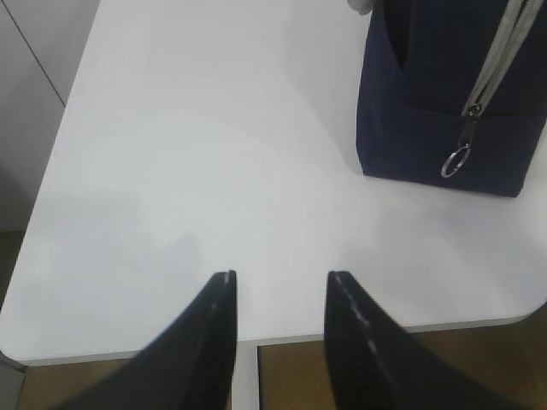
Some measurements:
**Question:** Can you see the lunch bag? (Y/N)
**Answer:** Y

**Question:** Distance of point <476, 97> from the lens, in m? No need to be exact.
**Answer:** approx. 0.32 m

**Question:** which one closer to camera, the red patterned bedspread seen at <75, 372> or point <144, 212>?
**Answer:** I can't answer that: there isn't a red patterned bedspread in the photo.

